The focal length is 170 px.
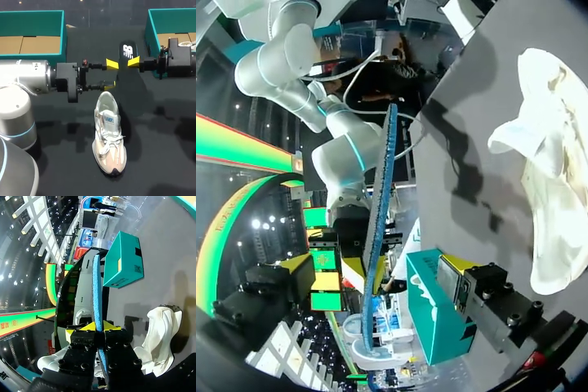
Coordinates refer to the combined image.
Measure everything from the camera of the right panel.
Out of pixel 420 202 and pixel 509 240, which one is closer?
pixel 509 240

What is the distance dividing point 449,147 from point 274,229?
243.83 inches

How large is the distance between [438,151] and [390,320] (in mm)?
6407

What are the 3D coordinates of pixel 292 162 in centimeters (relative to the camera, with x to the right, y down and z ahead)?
(-353.9, -119.0, 538.8)

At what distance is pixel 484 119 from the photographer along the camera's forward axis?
31.3 cm

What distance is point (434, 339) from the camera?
1.076ft

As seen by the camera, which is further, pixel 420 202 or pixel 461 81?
pixel 420 202

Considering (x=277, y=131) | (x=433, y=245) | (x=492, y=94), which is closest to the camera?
(x=492, y=94)

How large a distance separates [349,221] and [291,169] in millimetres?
6302

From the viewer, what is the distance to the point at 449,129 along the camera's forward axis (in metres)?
0.484

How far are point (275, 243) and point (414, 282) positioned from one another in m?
6.057

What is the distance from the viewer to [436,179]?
658mm

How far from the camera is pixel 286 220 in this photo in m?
5.584

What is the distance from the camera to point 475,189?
0.398 meters

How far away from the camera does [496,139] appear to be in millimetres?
102

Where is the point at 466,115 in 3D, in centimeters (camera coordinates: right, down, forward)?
(19.1, -20.5, 38.0)

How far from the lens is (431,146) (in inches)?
25.81
